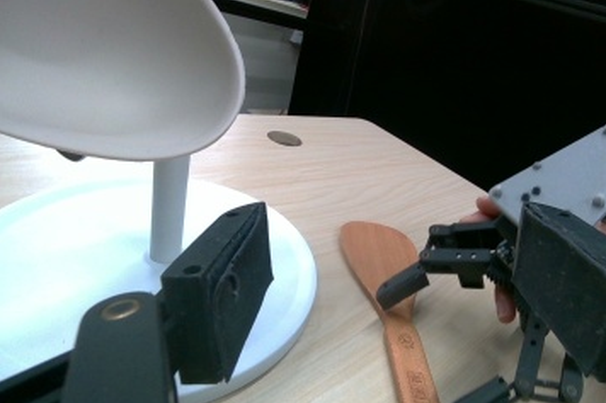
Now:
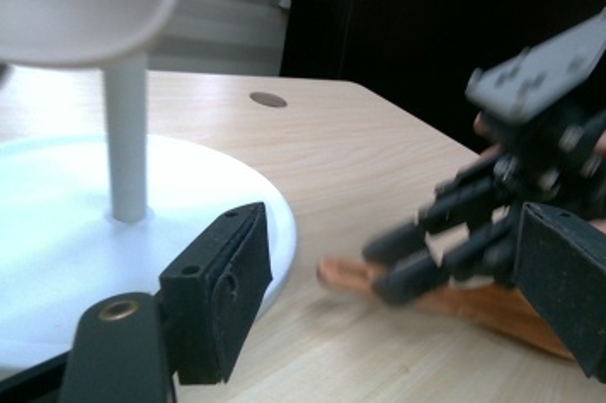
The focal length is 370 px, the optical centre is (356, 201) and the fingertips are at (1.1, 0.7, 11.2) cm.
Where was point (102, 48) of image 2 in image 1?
[177, 139]
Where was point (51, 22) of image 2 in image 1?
[132, 115]
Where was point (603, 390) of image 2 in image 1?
out of view
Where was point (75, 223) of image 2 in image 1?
[120, 266]
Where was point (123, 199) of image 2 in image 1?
[161, 241]
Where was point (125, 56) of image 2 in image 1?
[198, 149]
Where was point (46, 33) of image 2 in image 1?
[129, 125]
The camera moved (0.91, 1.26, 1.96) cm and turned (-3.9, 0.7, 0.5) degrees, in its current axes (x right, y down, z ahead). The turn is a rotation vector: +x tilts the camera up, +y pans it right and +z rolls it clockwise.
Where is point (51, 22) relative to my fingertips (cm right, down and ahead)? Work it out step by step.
Match in image 1: (132, 115)
Lens distortion: small
With the camera's turn undone = (132, 115) rotated by (3.9, -0.7, -0.5) degrees = (121, 89)
Parallax in x = 121 - 51 = 70 px
Pixels from centre = 121 - 356 = -235 px
Depth = (focal length × move right - pixels from centre × move ahead) / parallax = (370 × 0.91 - (-235) × 1.96) / 70 = (336.7 - (-460.6)) / 70 = 797.3 / 70 = 11.4 cm
Right of the camera = (x - centre x) × depth / focal length = (51 - 356) × 11.4 / 370 = -9.4 cm
Down from the camera = (y - centre y) × depth / focal length = (22 - 201) × 11.4 / 370 = -5.5 cm
Offset = (right, down, depth) - fingertips = (-9.4, -5.5, 11.4) - (1.1, 0.7, 11.2) = (-10.5, -6.2, 0.2) cm
Between the fingers? no
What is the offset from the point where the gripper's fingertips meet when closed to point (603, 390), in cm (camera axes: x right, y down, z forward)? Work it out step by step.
Match in image 1: out of view, so can't triangulate
Estimated depth ≈ 23.7 cm
Right of the camera ≈ 16.0 cm
Down from the camera ≈ 12.3 cm
Offset = (right, down, depth) - fingertips = (16.0, 12.3, 23.7) - (1.1, 0.7, 11.2) = (14.9, 11.6, 12.5) cm
Between the fingers? no
